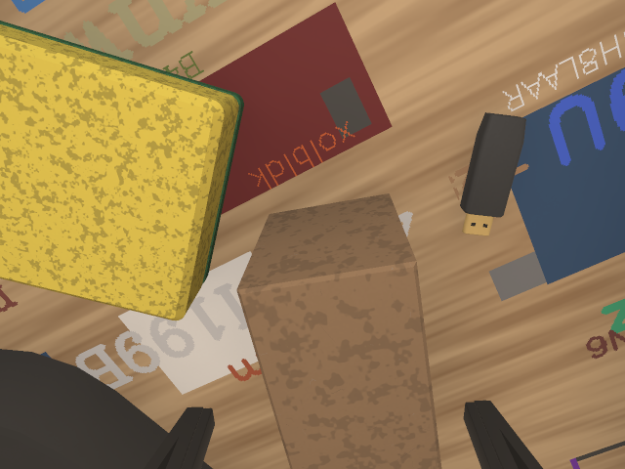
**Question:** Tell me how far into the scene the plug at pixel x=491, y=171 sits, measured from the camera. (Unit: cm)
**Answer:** 11.8

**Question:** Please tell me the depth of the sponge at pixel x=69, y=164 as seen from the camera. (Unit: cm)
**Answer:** 10.4

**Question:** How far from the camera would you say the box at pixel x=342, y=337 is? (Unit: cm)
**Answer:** 9.1

